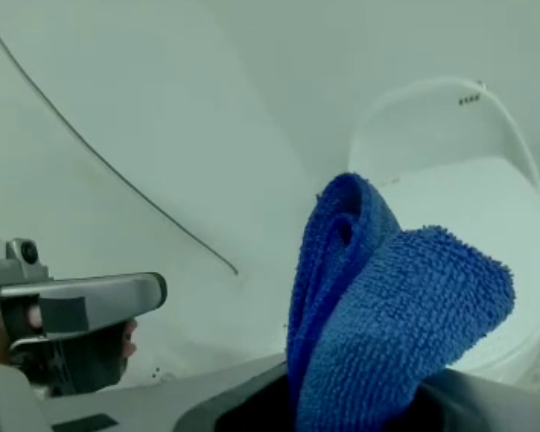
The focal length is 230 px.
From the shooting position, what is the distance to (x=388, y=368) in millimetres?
44

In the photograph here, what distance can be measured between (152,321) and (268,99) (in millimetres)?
900

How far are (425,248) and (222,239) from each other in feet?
2.29

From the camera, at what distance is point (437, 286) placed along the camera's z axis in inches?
1.81

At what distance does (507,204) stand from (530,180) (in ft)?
0.31

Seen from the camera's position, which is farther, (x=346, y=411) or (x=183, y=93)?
(x=183, y=93)

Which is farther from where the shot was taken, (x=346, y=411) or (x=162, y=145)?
(x=162, y=145)

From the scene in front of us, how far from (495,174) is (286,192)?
767 mm

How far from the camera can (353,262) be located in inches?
2.53

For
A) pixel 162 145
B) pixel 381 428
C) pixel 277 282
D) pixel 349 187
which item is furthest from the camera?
pixel 277 282

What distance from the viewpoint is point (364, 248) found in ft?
0.21

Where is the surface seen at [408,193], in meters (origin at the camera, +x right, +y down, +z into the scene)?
(0.273, -0.051, 0.406)

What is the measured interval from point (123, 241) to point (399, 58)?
96.0cm

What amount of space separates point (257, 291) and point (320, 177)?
0.58 m

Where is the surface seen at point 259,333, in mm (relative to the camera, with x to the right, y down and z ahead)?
(-49, 378, 701)

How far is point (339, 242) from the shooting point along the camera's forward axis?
0.245ft

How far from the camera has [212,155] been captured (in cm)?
76.4

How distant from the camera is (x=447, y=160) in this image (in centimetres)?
41.8

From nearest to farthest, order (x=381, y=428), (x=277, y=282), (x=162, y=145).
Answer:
(x=381, y=428) < (x=162, y=145) < (x=277, y=282)

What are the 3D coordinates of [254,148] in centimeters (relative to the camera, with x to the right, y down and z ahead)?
(-6.4, -26.3, 91.2)

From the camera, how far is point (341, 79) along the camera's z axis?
0.77 meters

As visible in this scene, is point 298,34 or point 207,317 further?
point 298,34

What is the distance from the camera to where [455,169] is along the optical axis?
36.4 cm
